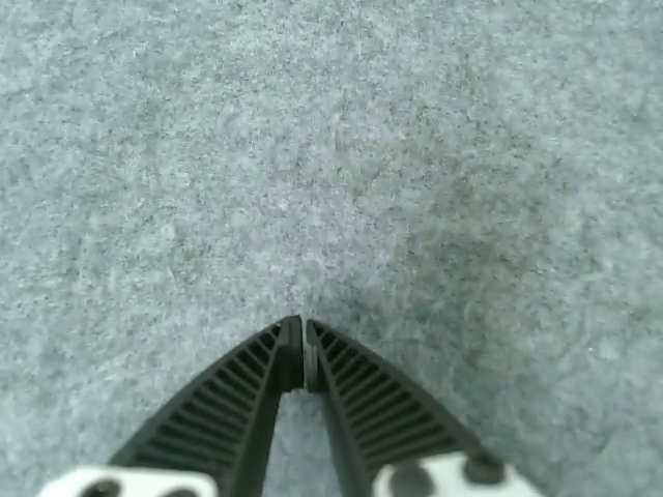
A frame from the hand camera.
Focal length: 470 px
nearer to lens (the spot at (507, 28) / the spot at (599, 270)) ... spot at (599, 270)
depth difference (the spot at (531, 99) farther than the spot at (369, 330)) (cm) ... 3.4
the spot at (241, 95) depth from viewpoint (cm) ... 19.3
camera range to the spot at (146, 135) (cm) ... 18.6
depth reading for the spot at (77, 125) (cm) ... 18.6
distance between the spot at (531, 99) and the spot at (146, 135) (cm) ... 15.8
